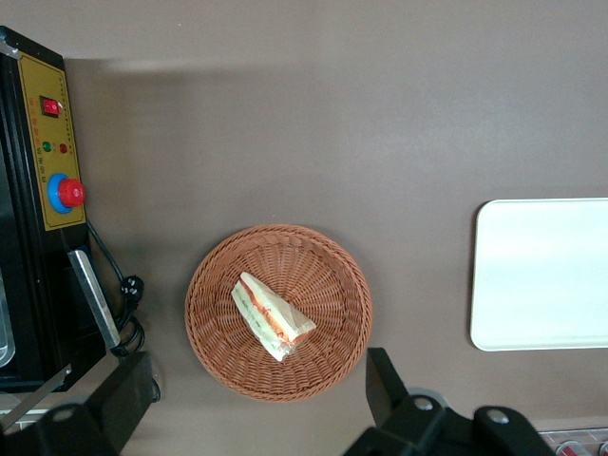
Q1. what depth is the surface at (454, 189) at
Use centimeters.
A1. 60.6

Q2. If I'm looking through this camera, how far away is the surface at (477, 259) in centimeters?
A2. 62.0

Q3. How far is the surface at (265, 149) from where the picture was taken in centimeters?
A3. 59.1

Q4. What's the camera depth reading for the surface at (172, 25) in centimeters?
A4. 56.1

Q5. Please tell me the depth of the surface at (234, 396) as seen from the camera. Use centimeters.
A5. 65.4

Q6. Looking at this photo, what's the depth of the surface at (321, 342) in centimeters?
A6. 62.5

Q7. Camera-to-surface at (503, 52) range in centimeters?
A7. 57.5

